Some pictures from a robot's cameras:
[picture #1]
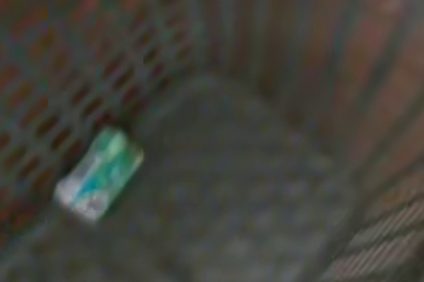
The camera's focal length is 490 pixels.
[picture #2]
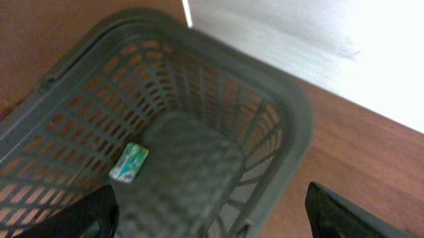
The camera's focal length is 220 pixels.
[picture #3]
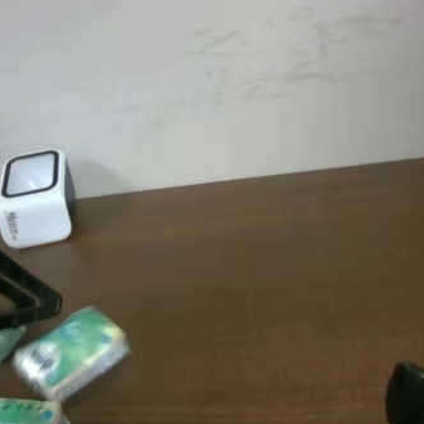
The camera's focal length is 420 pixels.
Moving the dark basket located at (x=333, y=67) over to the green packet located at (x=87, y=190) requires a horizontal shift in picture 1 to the left.
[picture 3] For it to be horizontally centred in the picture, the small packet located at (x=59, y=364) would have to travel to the right.
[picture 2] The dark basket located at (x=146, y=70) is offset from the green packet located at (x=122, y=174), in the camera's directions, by 6.2 centimetres right, 18.9 centimetres up and 5.2 centimetres back.
